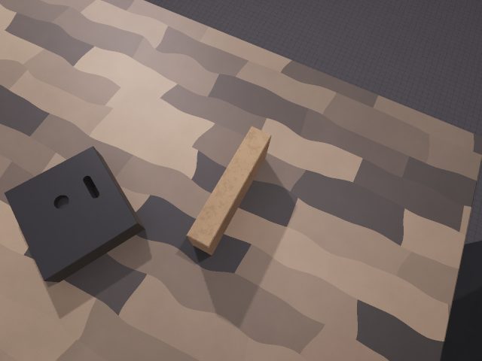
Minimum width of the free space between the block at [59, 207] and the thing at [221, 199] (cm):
4.6 centimeters
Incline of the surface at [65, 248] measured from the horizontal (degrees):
0 deg
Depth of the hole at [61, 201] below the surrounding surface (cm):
0.6 centimeters
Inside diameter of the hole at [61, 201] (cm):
1.2 centimeters
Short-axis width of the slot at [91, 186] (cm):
0.7 centimeters
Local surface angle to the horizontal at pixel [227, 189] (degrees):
0 deg
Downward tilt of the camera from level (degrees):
69 deg
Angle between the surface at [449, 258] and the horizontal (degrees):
0 deg
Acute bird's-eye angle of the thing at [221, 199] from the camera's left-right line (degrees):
62 deg
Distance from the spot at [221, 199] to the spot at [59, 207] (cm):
14.3 centimeters
